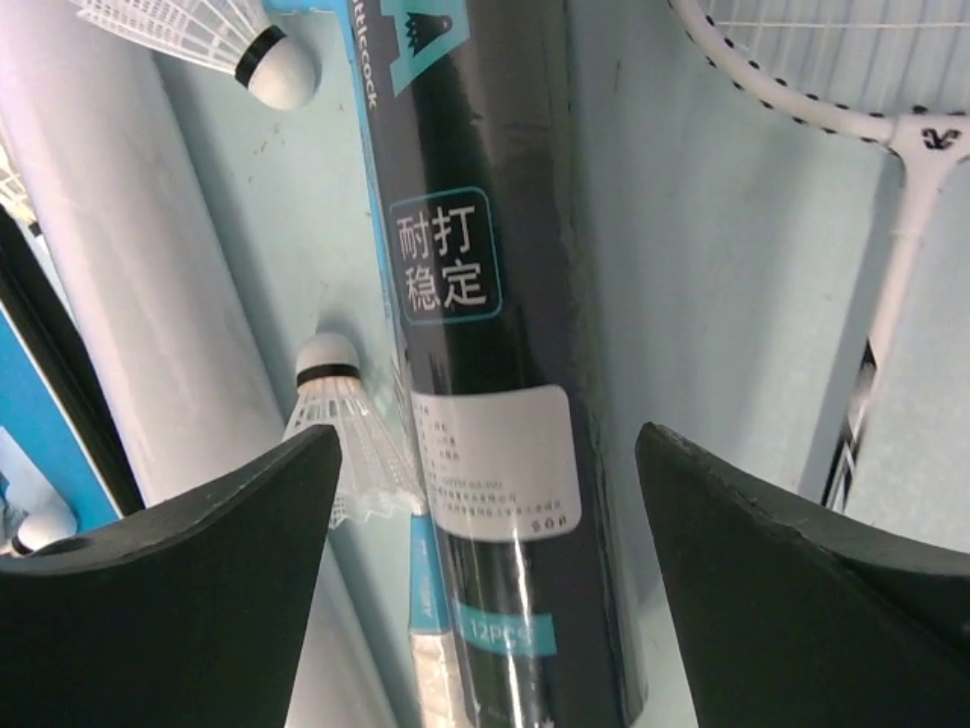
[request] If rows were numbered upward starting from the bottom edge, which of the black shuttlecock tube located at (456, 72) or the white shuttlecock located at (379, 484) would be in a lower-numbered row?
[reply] the white shuttlecock
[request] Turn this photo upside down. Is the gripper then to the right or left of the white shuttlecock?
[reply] left
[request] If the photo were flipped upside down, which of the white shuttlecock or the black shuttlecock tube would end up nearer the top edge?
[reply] the white shuttlecock
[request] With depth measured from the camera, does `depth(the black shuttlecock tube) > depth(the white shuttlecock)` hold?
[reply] no
